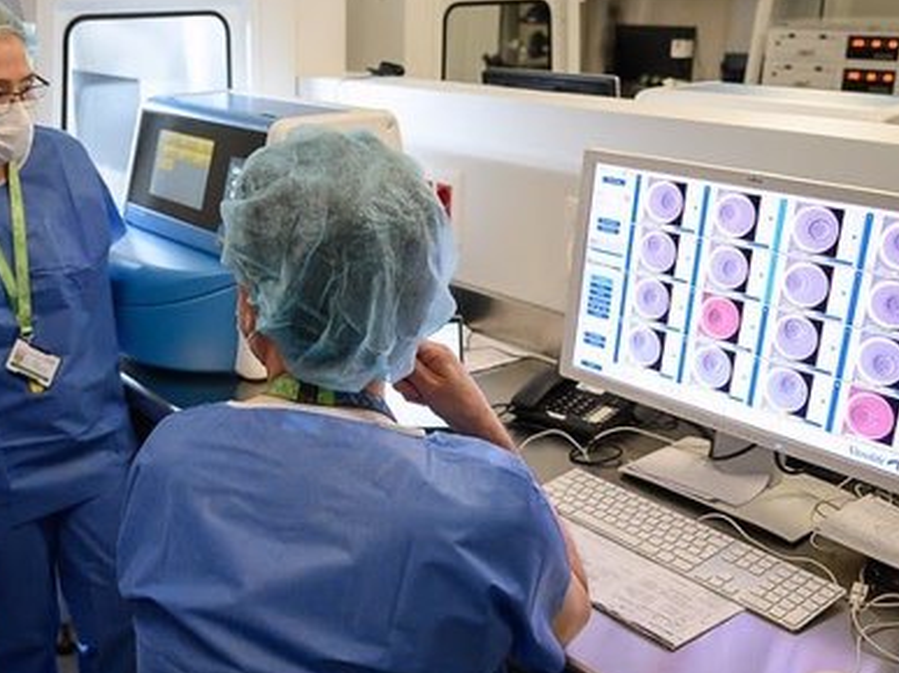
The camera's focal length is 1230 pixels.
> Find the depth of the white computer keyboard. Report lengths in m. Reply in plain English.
From the lens, the white computer keyboard is about 1.6 m away.
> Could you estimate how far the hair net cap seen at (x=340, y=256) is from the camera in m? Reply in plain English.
The distance between the lens and the hair net cap seen at (x=340, y=256) is 1.3 m.
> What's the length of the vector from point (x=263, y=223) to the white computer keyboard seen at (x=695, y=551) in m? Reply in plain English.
The distance separating point (x=263, y=223) and the white computer keyboard seen at (x=695, y=551) is roughly 0.8 m.
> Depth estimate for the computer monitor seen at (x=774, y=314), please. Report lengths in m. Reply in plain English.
The distance from the camera to the computer monitor seen at (x=774, y=314) is 1.6 m.
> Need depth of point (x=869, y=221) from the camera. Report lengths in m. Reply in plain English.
From the lens, point (x=869, y=221) is about 1.5 m away.
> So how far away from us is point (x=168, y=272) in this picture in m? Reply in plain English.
From the viewpoint of this photo, point (x=168, y=272) is 2.1 m away.
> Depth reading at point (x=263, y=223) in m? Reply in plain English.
Looking through the camera, point (x=263, y=223) is about 1.3 m away.
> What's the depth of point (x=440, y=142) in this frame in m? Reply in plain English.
The camera's distance to point (x=440, y=142) comes out to 2.5 m.
